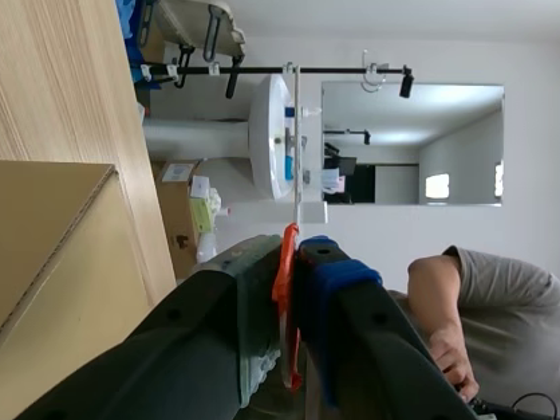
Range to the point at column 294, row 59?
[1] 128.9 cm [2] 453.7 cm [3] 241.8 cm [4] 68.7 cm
3
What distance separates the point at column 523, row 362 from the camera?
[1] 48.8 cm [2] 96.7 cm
2
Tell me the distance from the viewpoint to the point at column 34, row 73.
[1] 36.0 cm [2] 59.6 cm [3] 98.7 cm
1
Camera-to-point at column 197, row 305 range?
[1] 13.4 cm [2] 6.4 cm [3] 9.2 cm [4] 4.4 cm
3
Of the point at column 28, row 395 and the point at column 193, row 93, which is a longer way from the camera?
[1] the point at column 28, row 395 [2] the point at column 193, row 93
2
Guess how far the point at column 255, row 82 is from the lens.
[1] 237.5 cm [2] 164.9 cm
1
